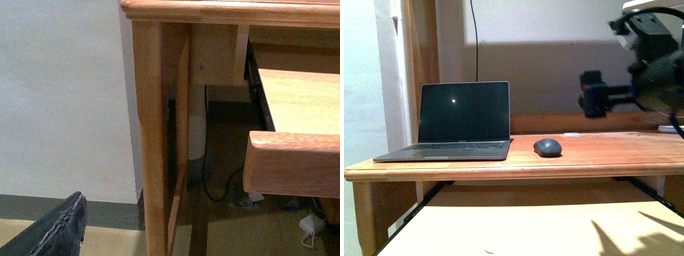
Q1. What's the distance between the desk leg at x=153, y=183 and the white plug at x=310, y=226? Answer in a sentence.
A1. A string stretched from the desk leg at x=153, y=183 to the white plug at x=310, y=226 would measure 25.8 inches.

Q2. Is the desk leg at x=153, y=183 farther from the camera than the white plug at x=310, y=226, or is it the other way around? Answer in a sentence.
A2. Of the two, the desk leg at x=153, y=183 and the white plug at x=310, y=226, the farther is the white plug.

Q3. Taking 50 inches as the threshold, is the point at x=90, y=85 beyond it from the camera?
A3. Nope

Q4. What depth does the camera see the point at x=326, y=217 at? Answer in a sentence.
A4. The camera's distance to the point at x=326, y=217 comes out to 39.1 inches.

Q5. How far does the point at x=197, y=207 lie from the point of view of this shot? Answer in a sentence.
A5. The camera sees the point at x=197, y=207 at a depth of 42.4 inches.

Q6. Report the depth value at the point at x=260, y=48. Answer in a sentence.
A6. Seen from the camera, the point at x=260, y=48 lies at a depth of 17.7 inches.

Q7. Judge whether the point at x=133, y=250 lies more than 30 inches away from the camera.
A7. Yep

